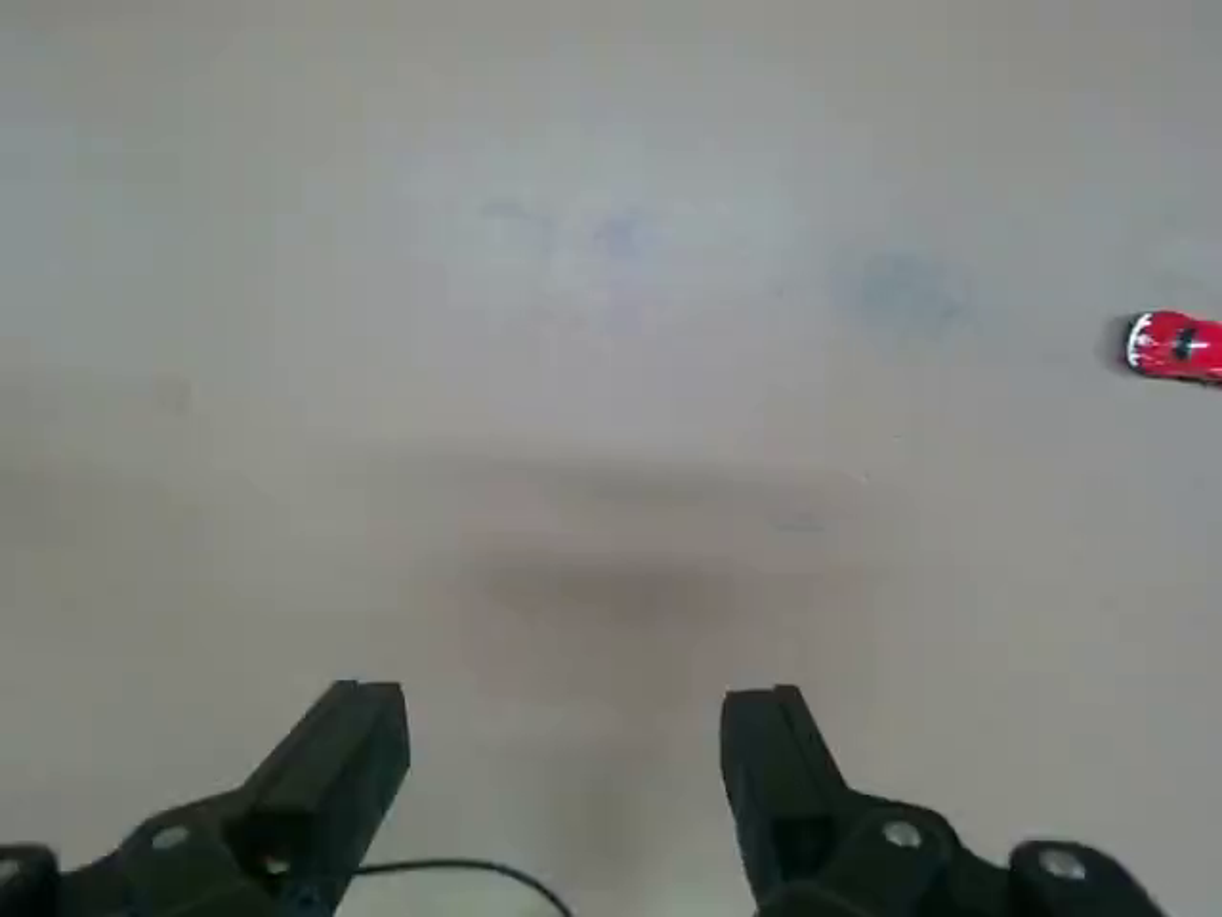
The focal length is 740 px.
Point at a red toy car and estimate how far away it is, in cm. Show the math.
Location: (1173, 344)
Endpoints: (1171, 378), (1179, 313)
Apparent span = √((1179 − 1171)² + (378 − 313)²) = 65 px
True span ≈ 4.7 cm
Depth = focal length × true span / apparent span = 740 × 4.7 / 65 = 53.5 cm
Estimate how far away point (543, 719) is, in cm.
59.4
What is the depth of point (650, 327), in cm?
54.5
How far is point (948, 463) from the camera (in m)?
0.567
